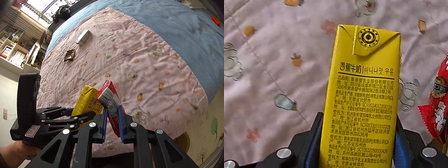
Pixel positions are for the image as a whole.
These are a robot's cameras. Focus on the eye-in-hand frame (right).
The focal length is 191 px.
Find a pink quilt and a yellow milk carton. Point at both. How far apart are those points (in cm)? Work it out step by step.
Pink quilt: pixel (232, 18), depth ≈ 18.8 cm
Yellow milk carton: pixel (360, 110), depth ≈ 9.4 cm
Gap across the image ≈ 17.2 cm
Depth gap = 18.8 - 9.4 = 9.4 cm
Total distance = √(gap across the image² + depth gap²) = √(17.2² + 9.4²) = 19.6 cm
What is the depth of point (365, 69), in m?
0.10
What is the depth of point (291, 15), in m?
0.21
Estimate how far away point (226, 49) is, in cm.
18.3
